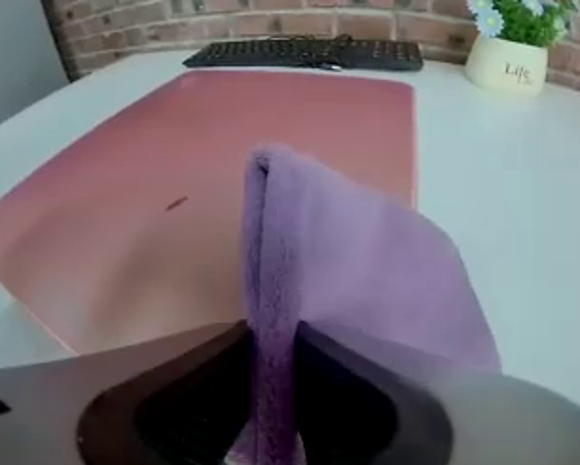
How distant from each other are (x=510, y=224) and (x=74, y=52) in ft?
3.977

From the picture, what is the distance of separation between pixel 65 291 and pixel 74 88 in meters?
0.594

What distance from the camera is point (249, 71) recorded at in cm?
42.7

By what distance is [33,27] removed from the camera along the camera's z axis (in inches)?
21.19

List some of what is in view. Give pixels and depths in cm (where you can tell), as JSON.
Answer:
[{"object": "keyboard", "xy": [304, 55], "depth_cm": 41.6}, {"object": "cloth", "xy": [353, 249]}]

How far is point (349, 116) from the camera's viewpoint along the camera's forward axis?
296 millimetres

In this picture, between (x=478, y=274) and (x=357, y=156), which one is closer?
(x=478, y=274)

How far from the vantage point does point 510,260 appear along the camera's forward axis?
6.50 inches

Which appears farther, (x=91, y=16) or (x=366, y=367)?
(x=91, y=16)

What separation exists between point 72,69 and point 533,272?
1284mm

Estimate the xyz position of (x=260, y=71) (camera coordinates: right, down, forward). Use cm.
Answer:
(-4.8, -26.5, 42.4)

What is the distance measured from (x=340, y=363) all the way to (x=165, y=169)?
233mm

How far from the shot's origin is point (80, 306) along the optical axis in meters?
0.158

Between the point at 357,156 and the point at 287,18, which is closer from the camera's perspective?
the point at 357,156

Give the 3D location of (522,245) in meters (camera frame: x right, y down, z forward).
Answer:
(0.161, 0.014, 0.172)

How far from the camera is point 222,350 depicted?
0.086 metres

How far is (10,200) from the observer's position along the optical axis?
233 millimetres

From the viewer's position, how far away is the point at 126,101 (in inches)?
15.19
